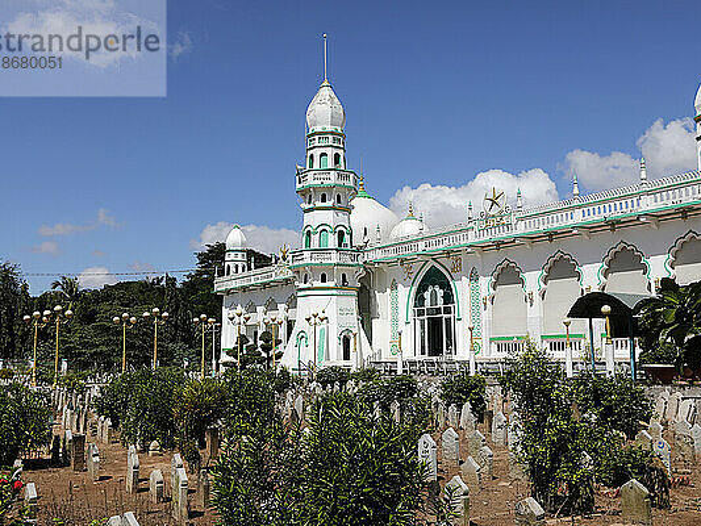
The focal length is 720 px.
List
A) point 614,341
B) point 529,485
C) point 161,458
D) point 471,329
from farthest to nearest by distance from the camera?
point 471,329 → point 614,341 → point 161,458 → point 529,485

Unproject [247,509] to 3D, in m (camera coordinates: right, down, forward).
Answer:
(-0.92, 2.22, 6.51)

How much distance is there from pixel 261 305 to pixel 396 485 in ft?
133

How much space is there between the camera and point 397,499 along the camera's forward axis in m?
6.16

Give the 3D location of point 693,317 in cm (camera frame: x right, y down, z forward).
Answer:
(302, 48, 630)

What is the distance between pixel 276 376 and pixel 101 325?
96.4 ft

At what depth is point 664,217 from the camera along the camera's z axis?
24.3 meters

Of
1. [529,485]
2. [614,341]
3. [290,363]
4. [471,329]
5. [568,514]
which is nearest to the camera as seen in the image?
[568,514]

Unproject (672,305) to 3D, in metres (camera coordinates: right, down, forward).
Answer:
(2.91, 0.39, 6.47)

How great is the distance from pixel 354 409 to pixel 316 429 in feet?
1.90

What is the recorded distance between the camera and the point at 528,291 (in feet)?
95.9

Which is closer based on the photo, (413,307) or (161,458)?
(161,458)

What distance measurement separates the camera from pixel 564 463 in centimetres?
885

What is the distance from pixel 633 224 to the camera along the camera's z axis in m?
25.3

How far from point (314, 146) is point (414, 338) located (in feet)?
36.0

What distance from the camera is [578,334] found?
27167 mm

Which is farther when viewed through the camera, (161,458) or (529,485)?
(161,458)

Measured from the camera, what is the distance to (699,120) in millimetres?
25539

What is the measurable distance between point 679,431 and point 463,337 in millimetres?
19306

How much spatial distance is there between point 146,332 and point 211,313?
10412 millimetres

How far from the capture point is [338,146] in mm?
37016

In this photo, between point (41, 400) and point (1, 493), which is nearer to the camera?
point (1, 493)

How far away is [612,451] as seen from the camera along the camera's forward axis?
9729 mm
